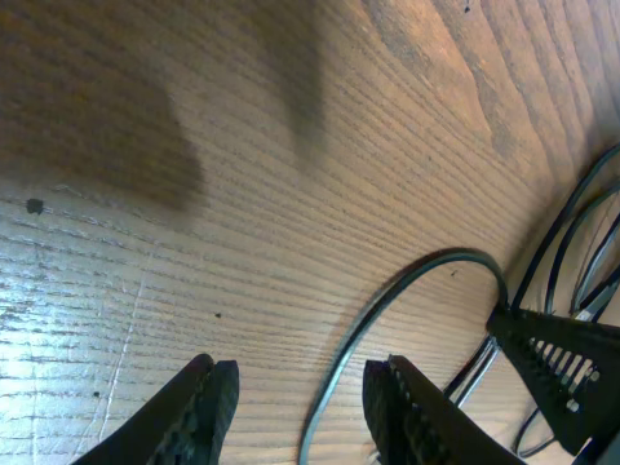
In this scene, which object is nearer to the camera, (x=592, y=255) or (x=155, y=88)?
(x=155, y=88)

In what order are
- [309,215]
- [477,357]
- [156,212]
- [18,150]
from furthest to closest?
[477,357] > [309,215] > [156,212] > [18,150]

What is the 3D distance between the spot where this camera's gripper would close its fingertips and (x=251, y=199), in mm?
56

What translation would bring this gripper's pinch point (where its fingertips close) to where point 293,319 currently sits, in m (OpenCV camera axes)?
(-0.003, 0.000, 0.067)

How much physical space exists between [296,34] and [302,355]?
0.403 ft

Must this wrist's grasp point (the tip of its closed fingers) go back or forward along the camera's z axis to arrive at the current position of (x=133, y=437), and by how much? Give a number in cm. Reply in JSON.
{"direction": "back", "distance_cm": 3.4}

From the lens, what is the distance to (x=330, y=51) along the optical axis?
11.9cm

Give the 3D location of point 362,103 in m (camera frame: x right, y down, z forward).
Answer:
(0.017, -0.041, 0.134)

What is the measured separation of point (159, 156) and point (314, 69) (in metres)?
0.050

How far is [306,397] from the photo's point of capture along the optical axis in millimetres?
191

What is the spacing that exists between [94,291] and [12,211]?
2.9 cm

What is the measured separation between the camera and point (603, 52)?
206mm

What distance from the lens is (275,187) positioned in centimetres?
13.0

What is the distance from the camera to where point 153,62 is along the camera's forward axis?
0.310 ft

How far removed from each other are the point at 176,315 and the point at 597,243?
0.329 metres

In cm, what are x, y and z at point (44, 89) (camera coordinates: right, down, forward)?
(-5.5, -3.0, 8.5)

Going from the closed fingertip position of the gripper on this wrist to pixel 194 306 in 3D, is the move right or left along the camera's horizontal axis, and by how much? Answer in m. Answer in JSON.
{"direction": "left", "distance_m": 0.034}

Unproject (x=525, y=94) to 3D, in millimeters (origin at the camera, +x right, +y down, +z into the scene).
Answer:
(94, -60, 184)

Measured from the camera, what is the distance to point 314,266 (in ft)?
0.509

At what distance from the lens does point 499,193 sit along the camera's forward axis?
0.208 m

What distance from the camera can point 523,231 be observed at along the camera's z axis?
0.797 feet

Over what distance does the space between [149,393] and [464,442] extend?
0.110 meters

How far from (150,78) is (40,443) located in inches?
4.35

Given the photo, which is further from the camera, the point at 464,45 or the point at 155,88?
the point at 464,45

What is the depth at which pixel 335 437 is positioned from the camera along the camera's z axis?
0.734 feet

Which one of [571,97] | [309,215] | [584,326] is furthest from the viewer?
[584,326]

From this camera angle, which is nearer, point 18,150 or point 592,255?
point 18,150
